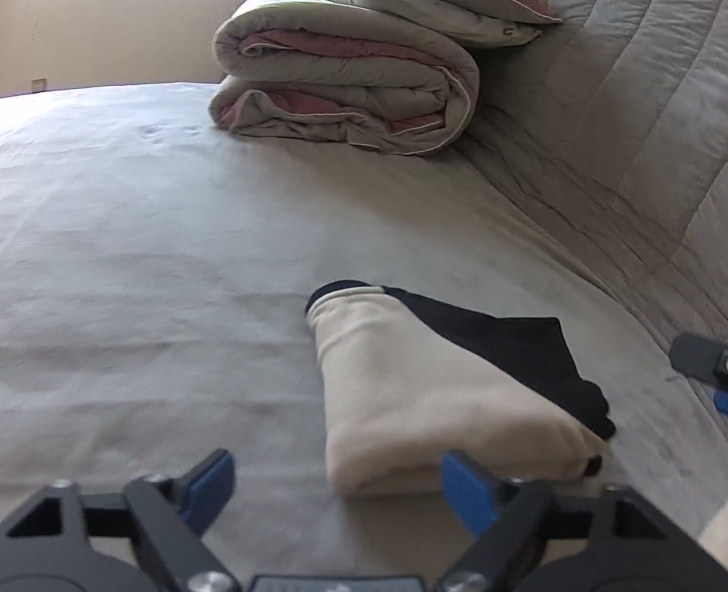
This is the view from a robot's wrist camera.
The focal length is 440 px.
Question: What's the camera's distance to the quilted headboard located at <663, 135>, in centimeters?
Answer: 49.4 centimeters

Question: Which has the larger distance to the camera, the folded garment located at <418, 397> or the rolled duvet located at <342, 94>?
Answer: The rolled duvet

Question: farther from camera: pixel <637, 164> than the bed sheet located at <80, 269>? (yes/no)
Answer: Yes

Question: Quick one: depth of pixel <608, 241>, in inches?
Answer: 21.6 inches

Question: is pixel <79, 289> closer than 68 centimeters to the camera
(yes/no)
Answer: Yes

